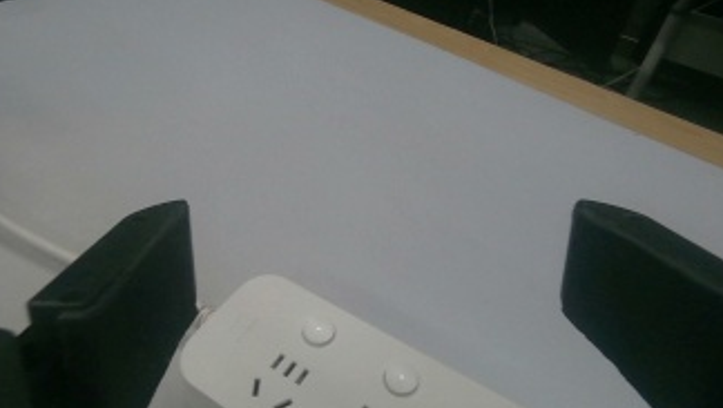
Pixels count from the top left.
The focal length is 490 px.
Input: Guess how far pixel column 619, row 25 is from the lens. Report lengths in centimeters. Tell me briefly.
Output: Close to 167.0 centimeters.
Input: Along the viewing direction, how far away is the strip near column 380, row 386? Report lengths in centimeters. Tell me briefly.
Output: Somewhere near 20.5 centimeters.
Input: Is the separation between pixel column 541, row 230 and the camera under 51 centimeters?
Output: yep
